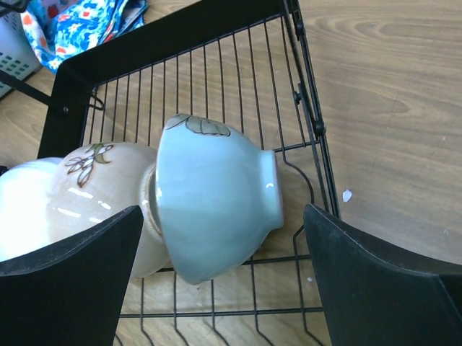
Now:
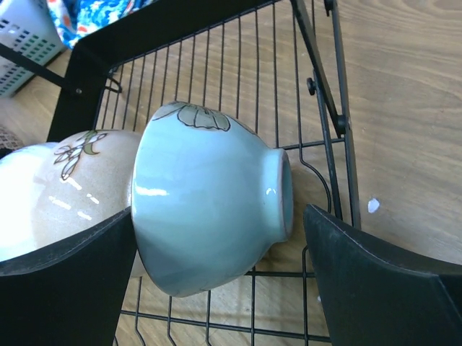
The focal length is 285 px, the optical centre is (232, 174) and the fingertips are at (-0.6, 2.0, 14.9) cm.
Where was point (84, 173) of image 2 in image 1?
[98, 181]
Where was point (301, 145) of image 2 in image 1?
[283, 148]
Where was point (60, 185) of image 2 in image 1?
[76, 193]
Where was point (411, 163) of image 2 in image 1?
[373, 159]
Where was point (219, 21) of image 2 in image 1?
[200, 43]
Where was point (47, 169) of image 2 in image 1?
[61, 178]
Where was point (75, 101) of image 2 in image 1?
[62, 119]
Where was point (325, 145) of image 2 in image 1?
[311, 145]
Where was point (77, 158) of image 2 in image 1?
[91, 168]
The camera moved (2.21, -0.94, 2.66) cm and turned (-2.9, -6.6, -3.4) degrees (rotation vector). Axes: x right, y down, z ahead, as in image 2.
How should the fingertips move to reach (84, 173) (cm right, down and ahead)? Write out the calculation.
In image 1: (98, 181)
Lens distortion: small
Without the rotation = (98, 181) rotated by (2.9, 6.6, 3.4) degrees = (136, 160)
Disparity in x = 136 - 84 = 52 px
Pixels from centre = 136 - 232 = -96 px
Depth = (focal length * move right - pixels from centre * move ahead) / disparity = (285 * 2.21 - (-96) * 2.66) / 52 = (629.85 - (-255.36)) / 52 = 885.21 / 52 = 17.0 cm
Right of the camera = (x - centre x) * depth / focal length = (84 - 232) * 17.0 / 285 = -8.8 cm
Down from the camera = (y - centre y) * depth / focal length = (173 - 174) * 17.0 / 285 = -0.1 cm
Offset = (right, down, depth) - fingertips = (-8.8, -0.1, 17.0) - (-0.6, 2.0, 14.9) = (-8.2, -2.1, 2.1) cm
Would closing now pinch that exact spot? no
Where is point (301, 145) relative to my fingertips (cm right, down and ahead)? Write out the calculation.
In image 1: (283, 148)
Lens distortion: small
Without the rotation = (283, 148) rotated by (2.9, 6.6, 3.4) degrees = (320, 137)
Disparity in x = 320 - 301 = 19 px
Pixels from centre = 320 - 232 = 88 px
Depth = (focal length * move right - pixels from centre * move ahead) / disparity = (285 * 2.21 - 88 * 2.66) / 19 = (629.85 - 234.08) / 19 = 395.77 / 19 = 20.8 cm
Right of the camera = (x - centre x) * depth / focal length = (301 - 232) * 20.8 / 285 = 5.0 cm
Down from the camera = (y - centre y) * depth / focal length = (145 - 174) * 20.8 / 285 = -2.1 cm
Offset = (right, down, depth) - fingertips = (5.0, -2.1, 20.8) - (-0.6, 2.0, 14.9) = (5.6, -4.1, 5.9) cm
Would closing now pinch that exact spot? no
